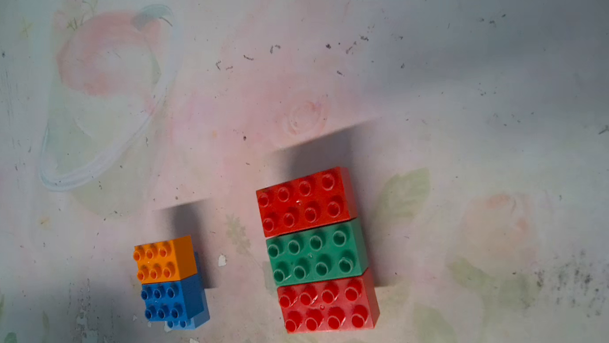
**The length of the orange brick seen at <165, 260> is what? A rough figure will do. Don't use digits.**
Fifty-one millimetres

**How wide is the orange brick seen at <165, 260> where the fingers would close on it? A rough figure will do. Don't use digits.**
Thirty-one millimetres

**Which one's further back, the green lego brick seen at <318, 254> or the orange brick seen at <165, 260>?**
The orange brick

